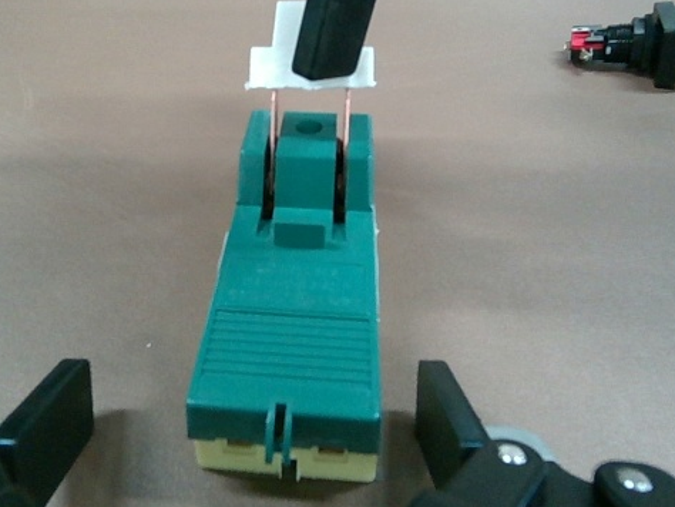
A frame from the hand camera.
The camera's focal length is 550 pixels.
From the viewpoint of this photo, the white lever is 181 mm away.
The switch lies roughly 41 mm from the fingertips.
The horizontal and vertical correction to target the white lever is 3 mm to the right and 104 mm up.
